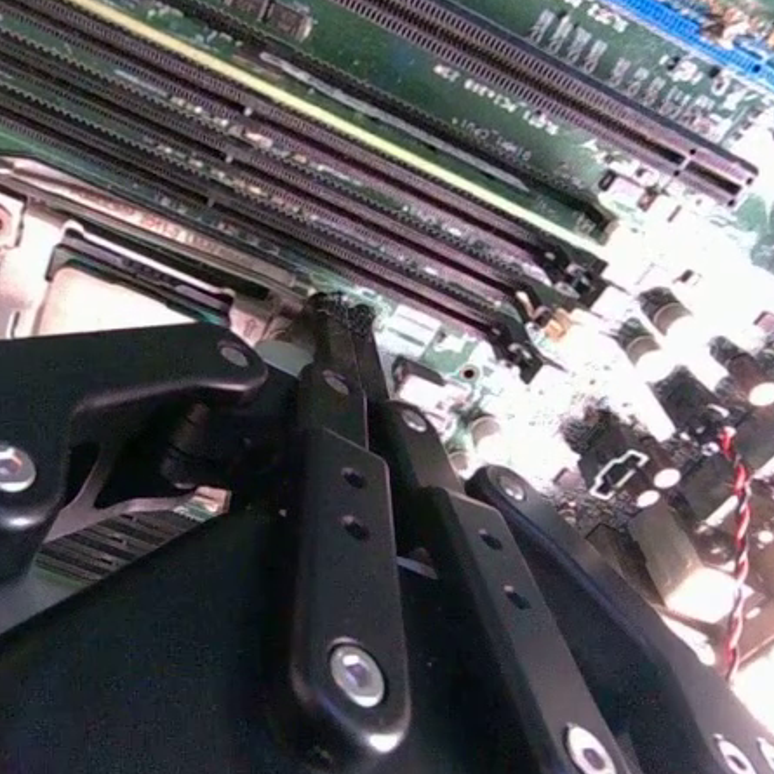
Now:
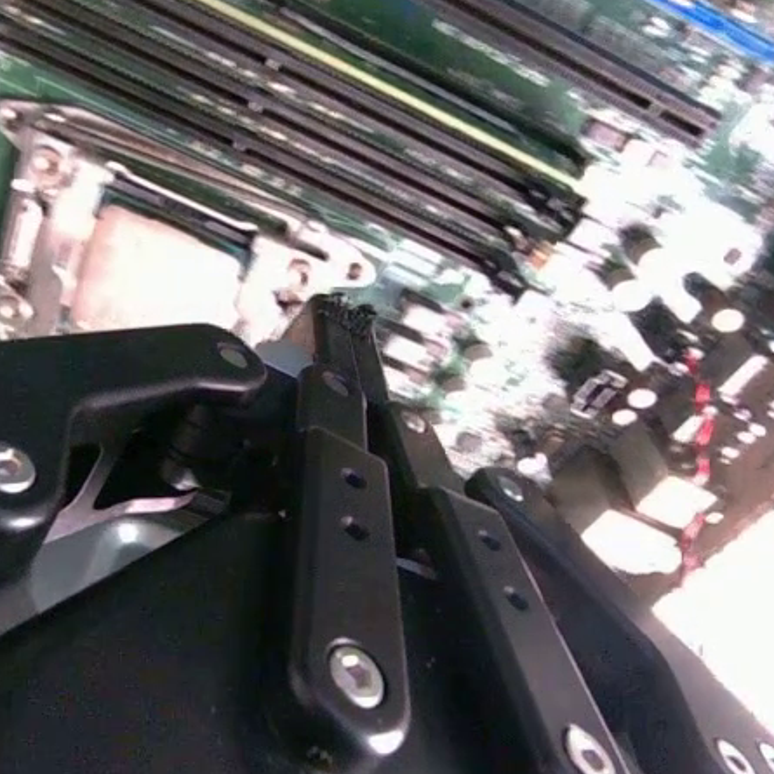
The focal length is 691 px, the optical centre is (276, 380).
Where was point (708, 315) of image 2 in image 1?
[741, 387]
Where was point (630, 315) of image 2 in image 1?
[651, 385]
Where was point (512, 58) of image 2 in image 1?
[521, 105]
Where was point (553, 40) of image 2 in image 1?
[570, 87]
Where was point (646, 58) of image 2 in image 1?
[672, 106]
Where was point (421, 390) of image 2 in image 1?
hidden
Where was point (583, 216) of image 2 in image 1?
[602, 280]
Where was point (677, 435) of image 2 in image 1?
[708, 521]
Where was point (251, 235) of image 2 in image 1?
[227, 301]
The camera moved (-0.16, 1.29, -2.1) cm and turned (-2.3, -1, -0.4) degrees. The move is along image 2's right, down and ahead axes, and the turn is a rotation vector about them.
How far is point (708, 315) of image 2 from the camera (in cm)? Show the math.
In image 1: (741, 387)
Lens distortion: small
Corrected for the turn = (741, 387) rotated by (2.3, 1, 0.4) degrees = (759, 363)
Shift in x = 759 - 708 = 51 px
Pixels from centre = 759 - 276 = 483 px
Depth = (focal length * move right - pixels from centre * move ahead) / shift = (691 * (-0.16) - 483 * (-2.1)) / 51 = (-110.56 - (-1014.3)) / 51 = 903.74 / 51 = 17.7 cm
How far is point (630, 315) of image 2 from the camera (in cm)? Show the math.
In image 1: (651, 385)
Lens distortion: small
Corrected for the turn = (651, 385) rotated by (2.3, 1, 0.4) degrees = (667, 360)
Shift in y = 360 - 315 = 45 px
Pixels from centre = 360 - 380 = -20 px
Depth = (focal length * move down - pixels from centre * move ahead) / shift = (691 * 1.29 - (-20) * (-2.1)) / 45 = (891.39 - 42) / 45 = 849.39 / 45 = 18.9 cm
